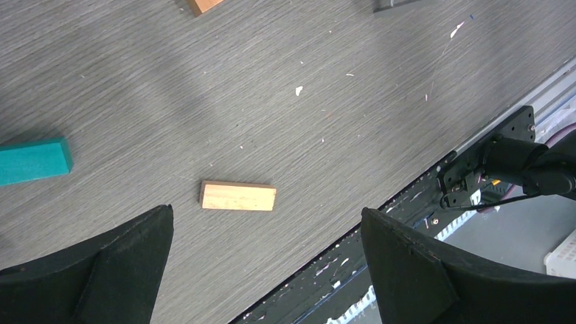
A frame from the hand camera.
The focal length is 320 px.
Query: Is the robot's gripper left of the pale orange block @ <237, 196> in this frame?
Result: No.
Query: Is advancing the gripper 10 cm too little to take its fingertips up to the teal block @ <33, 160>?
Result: No.
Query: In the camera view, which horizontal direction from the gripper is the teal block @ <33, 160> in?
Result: Left.
